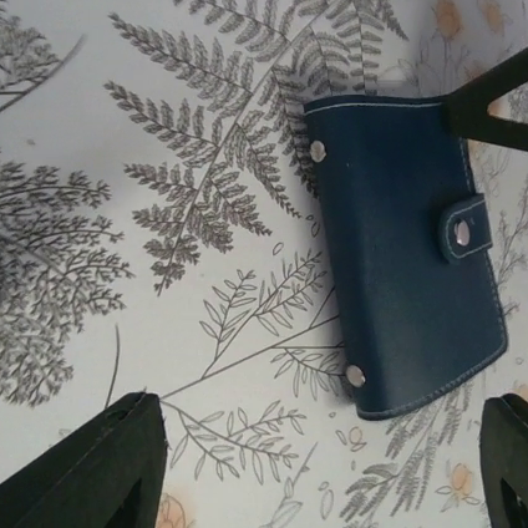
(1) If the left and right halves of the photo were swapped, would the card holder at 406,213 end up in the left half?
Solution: yes
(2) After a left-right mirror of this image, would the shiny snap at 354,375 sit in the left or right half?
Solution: left
